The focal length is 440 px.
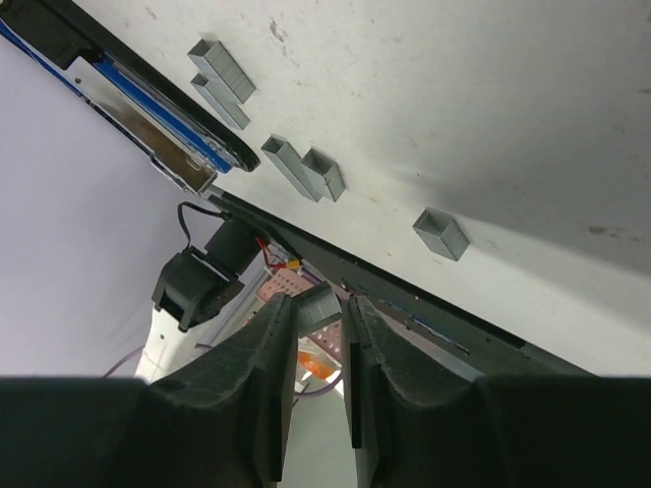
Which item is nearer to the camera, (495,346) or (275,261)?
(495,346)

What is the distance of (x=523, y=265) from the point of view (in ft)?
0.45

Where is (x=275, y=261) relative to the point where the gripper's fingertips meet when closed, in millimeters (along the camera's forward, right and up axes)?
(469, -68, -7)

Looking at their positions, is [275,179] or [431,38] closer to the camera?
[431,38]

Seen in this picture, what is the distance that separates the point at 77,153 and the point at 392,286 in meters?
0.64

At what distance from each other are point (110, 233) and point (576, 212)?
81.3 centimetres

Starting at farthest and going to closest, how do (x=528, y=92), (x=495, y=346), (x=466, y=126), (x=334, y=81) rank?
1. (x=495, y=346)
2. (x=334, y=81)
3. (x=466, y=126)
4. (x=528, y=92)

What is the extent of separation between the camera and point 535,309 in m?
0.16

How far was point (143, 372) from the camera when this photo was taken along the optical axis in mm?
616

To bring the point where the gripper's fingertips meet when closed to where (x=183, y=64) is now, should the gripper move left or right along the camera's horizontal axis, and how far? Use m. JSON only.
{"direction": "left", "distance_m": 0.059}

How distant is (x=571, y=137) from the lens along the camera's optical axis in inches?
2.97

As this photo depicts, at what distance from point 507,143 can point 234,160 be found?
0.18 meters

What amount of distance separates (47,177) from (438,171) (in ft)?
2.49

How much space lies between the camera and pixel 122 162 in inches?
29.88

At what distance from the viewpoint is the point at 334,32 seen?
0.312 ft

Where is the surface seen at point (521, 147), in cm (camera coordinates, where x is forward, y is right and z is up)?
(8.7, 3.9, 1.9)

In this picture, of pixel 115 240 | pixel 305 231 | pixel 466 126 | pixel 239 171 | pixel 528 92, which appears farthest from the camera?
pixel 115 240

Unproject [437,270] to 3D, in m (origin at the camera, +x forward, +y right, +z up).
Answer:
(0.207, 0.053, -0.013)

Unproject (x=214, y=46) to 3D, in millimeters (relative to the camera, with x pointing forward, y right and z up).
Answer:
(142, -36, 64)

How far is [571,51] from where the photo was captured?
0.06 m

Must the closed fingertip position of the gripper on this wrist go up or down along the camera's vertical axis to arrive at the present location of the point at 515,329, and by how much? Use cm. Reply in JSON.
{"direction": "down", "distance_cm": 2.2}

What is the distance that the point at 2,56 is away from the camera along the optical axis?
0.63 meters

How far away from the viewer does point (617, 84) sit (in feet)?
0.20

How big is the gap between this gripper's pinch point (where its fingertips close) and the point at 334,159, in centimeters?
5.4

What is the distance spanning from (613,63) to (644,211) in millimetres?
34

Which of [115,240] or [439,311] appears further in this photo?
[115,240]
